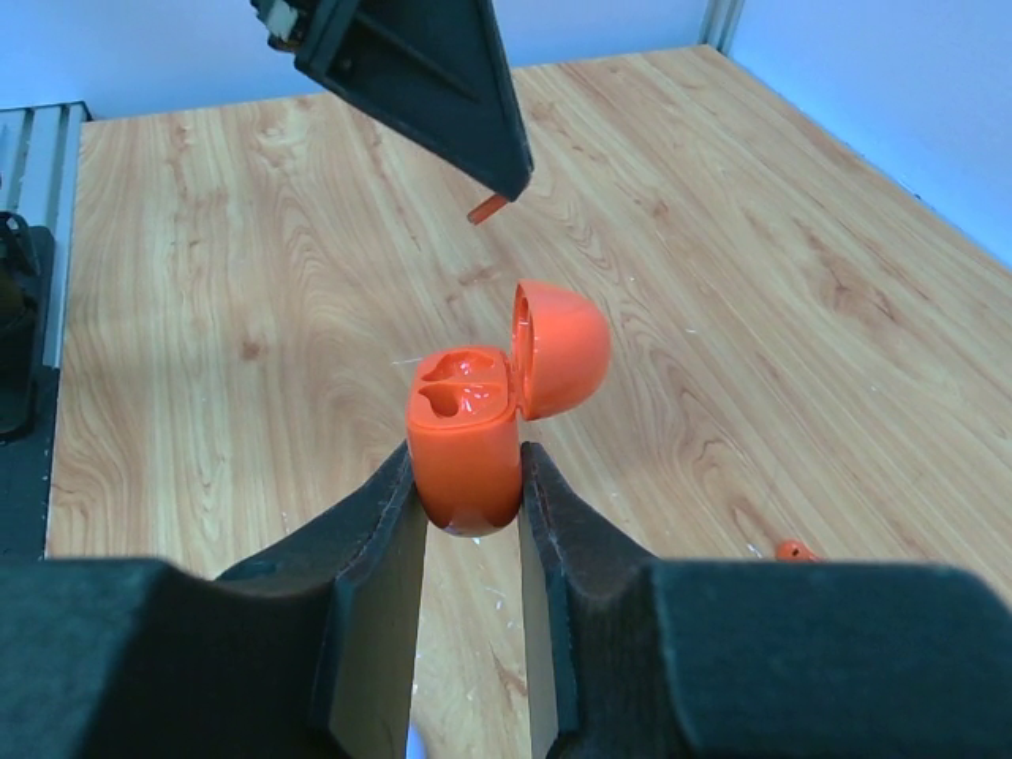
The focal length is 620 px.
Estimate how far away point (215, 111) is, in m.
0.604
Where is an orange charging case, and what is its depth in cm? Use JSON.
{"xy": [468, 391], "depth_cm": 11.8}
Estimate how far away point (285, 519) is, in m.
0.332
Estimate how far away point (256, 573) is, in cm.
6.9
